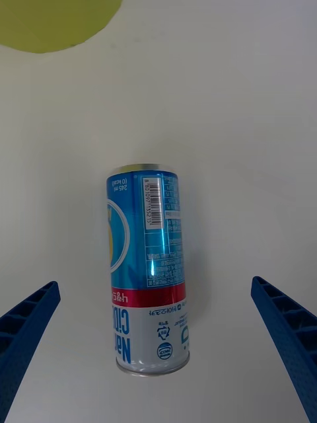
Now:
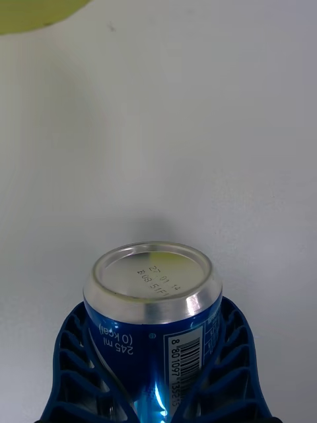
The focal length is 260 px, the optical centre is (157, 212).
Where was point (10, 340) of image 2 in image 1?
[39, 256]
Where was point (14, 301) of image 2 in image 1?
[42, 226]
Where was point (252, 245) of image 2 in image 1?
[215, 175]
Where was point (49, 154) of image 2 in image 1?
[70, 122]
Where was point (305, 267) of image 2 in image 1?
[255, 189]
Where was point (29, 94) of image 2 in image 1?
[57, 84]
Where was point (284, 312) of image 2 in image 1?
[244, 223]
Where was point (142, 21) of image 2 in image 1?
[131, 36]
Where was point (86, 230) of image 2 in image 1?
[96, 172]
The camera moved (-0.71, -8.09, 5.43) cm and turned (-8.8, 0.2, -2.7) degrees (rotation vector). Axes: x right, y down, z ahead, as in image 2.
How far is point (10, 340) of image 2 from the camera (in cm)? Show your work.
Same point in image 1: (39, 256)
Lens distortion: small
Corrected for the turn = (39, 256) rotated by (8.8, -0.2, 2.7) degrees = (38, 210)
Disparity in y = 210 - 340 = -130 px
Pixels from centre = 210 - 212 = -2 px
Depth = (focal length · move down - pixels from centre · move ahead) / disparity = (260 · (-8.09) - (-2) · 5.43) / (-130) = (-2103.4 - (-10.86)) / (-130) = -2092.54 / (-130) = 16.1 cm
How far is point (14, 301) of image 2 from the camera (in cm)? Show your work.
Same point in image 1: (42, 226)
Lens distortion: small
Corrected for the turn = (42, 226) rotated by (8.8, -0.2, 2.7) degrees = (41, 180)
Disparity in y = 180 - 301 = -121 px
Pixels from centre = 180 - 212 = -32 px
Depth = (focal length · move down - pixels from centre · move ahead) / disparity = (260 · (-8.09) - (-32) · 5.43) / (-121) = (-2103.4 - (-173.76)) / (-121) = -1929.64 / (-121) = 15.9 cm
